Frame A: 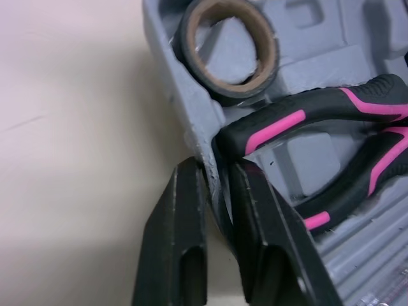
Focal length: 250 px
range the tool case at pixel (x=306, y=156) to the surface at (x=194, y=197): 65 millimeters.
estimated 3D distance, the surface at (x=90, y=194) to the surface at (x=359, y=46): 150 millimeters.
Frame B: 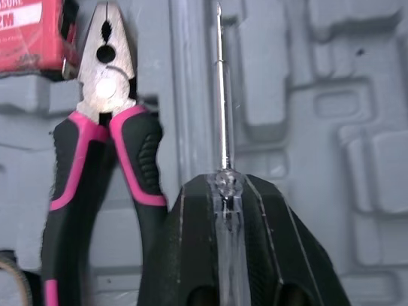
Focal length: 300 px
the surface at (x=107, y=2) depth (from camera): 136 millimeters.
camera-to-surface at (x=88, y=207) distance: 128 millimeters.
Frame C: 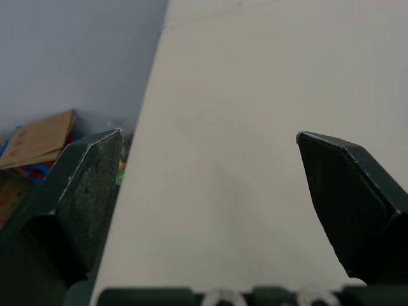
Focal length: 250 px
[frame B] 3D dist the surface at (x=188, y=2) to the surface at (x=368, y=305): 148 millimeters.
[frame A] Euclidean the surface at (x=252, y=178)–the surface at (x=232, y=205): 13 millimeters.
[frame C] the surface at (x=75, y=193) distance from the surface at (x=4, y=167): 1145 millimeters.
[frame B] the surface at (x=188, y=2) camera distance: 131 millimeters.
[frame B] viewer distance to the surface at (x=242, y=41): 132 millimeters.
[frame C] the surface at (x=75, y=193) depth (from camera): 60 millimeters.
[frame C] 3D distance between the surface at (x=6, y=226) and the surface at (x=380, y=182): 86 millimeters.
